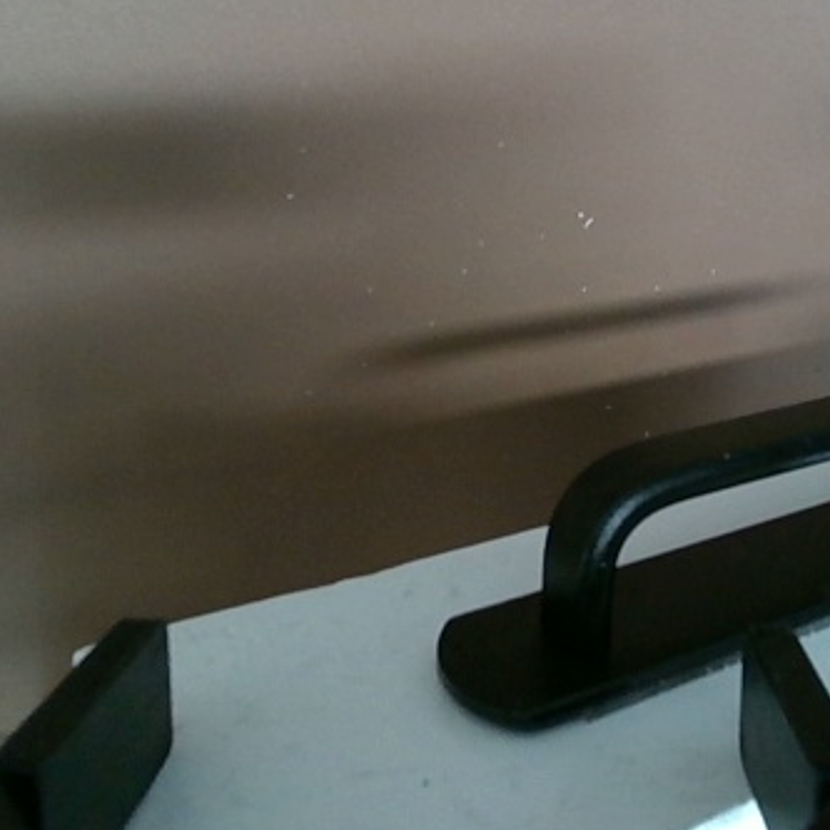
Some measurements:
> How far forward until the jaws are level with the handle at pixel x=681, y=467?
about 0.4 in
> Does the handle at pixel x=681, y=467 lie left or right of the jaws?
right
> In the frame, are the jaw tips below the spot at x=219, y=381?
yes
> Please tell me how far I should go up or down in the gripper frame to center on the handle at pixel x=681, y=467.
up 1.1 in
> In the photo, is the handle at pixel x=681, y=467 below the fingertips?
no
